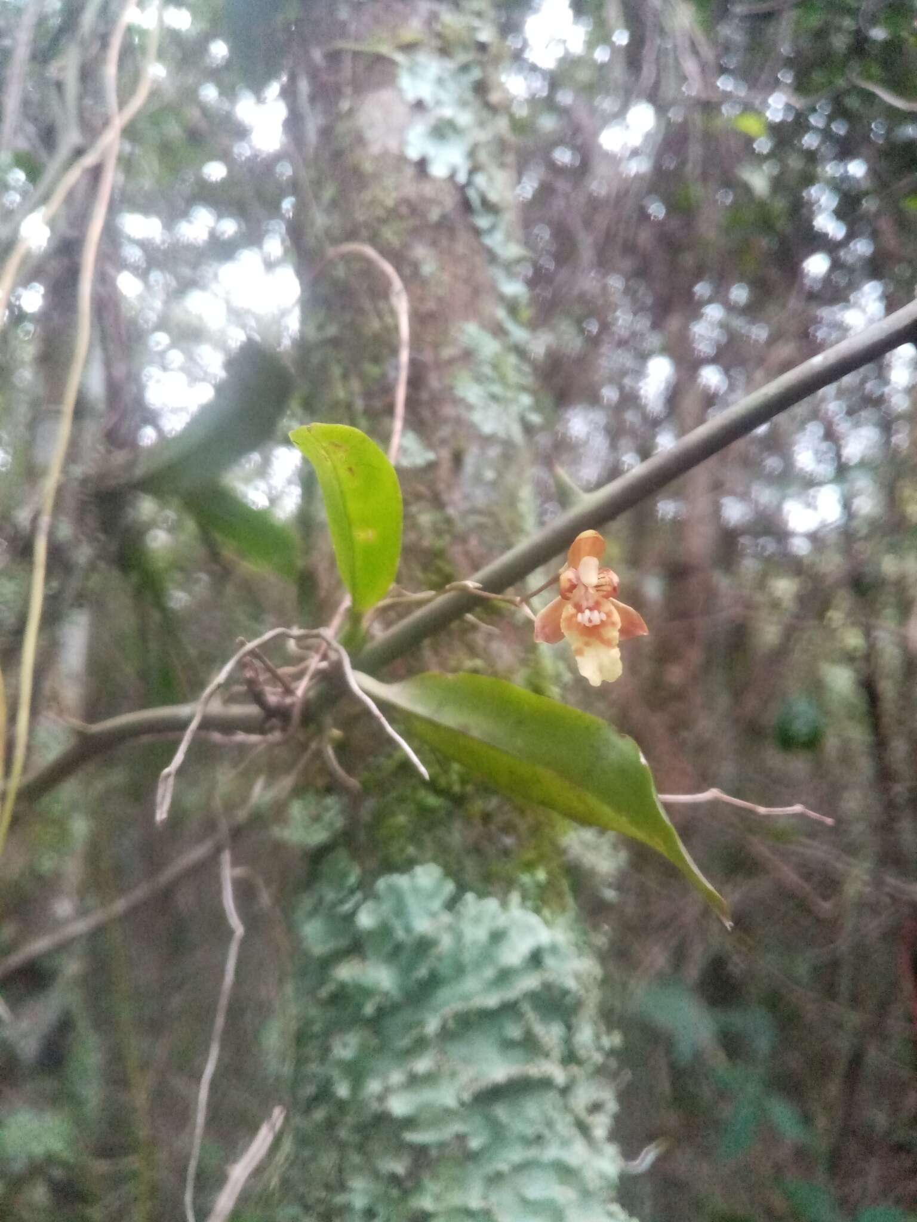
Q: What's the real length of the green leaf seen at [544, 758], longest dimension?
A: Roughly 6.7 centimetres.
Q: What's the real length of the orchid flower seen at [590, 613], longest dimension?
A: Roughly 2.3 centimetres.
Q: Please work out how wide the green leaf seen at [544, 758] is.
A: It measures about 1.6 centimetres.
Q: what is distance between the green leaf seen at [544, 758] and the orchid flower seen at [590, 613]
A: They're about 2.3 centimetres apart.
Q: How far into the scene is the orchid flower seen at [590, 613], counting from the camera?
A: The camera is 17.3 centimetres from the orchid flower seen at [590, 613].
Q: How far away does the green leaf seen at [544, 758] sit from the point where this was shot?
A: Maybe 17.4 centimetres.
